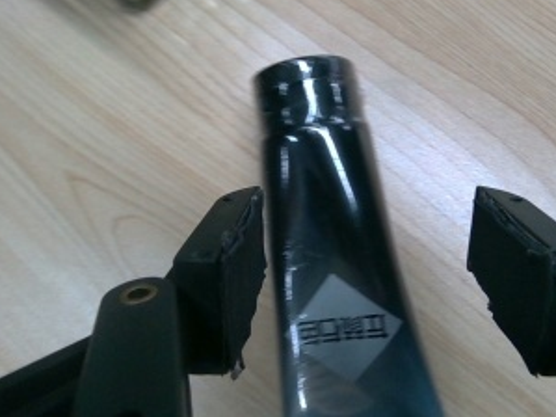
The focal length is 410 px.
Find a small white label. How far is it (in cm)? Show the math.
Location: (343, 332)
Endpoints: (305, 306), (376, 354)
Apparent span = √((376 - 305)² + (354 - 306)²) = 86 px
Real span ≈ 2.8 cm
Depth = focal length · real span / apparent span = 410 · 2.8 / 86 = 13.3 cm
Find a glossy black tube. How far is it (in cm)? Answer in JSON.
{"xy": [354, 365], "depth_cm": 13.2}
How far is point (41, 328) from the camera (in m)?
0.166
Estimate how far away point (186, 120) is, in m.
0.172
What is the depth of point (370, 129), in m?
0.165
